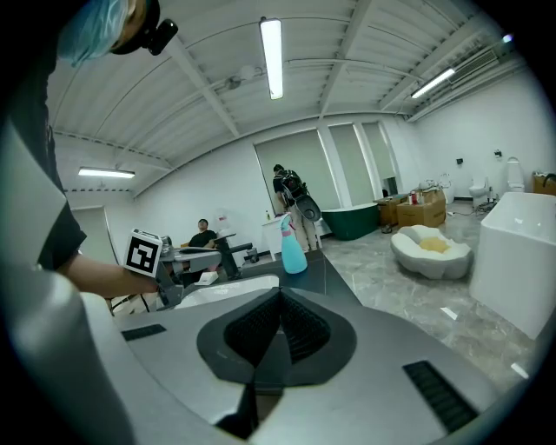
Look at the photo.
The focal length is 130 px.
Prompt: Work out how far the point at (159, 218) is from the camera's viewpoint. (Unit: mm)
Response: 2885

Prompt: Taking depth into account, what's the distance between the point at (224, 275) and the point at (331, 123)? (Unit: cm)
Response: 363.8

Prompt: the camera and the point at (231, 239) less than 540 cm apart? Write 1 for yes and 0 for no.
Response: 1

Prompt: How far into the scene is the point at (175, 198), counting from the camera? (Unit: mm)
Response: 2834

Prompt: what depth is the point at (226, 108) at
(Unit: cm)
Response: 176.5

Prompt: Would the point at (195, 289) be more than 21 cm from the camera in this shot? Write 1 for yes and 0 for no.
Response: 1

